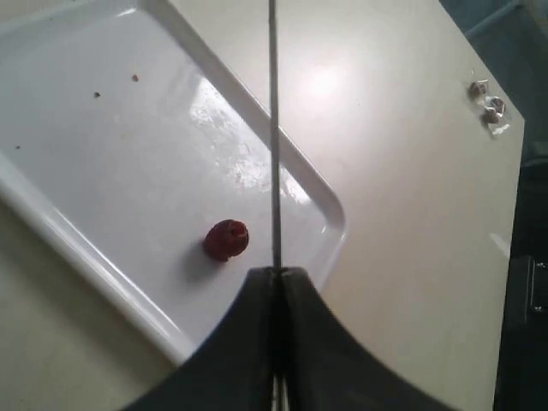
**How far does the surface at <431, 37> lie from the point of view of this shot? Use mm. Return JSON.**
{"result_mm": 683}

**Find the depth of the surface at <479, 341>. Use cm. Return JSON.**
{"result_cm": 43.5}

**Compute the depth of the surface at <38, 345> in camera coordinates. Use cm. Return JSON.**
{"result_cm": 20.1}

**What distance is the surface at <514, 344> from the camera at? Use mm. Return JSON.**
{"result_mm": 460}

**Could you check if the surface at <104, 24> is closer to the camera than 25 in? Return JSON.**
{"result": true}

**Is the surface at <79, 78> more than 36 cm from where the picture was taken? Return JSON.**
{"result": false}

